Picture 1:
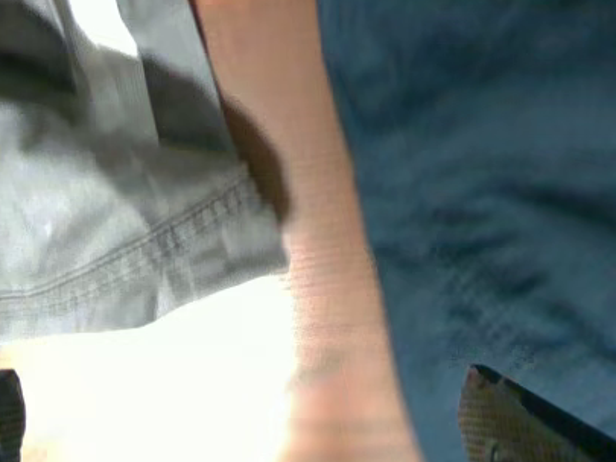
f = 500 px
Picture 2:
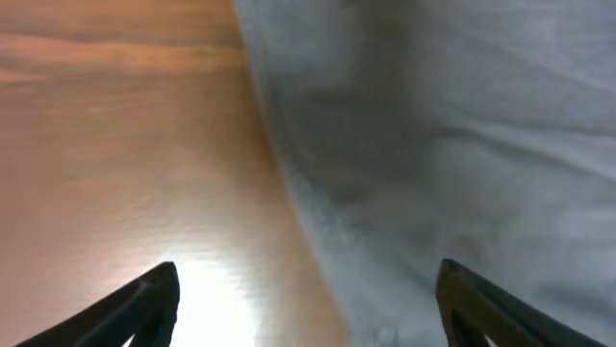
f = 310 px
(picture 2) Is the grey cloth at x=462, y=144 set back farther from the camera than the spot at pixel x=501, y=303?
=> yes
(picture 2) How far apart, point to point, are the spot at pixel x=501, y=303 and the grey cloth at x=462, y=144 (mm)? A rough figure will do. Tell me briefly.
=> Around 137mm, point to point.
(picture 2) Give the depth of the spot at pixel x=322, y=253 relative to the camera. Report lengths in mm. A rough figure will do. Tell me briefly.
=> Looks like 186mm.
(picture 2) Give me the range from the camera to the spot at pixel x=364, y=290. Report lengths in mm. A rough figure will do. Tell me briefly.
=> 186mm.
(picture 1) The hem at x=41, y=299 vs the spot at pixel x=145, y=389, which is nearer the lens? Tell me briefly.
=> the hem at x=41, y=299
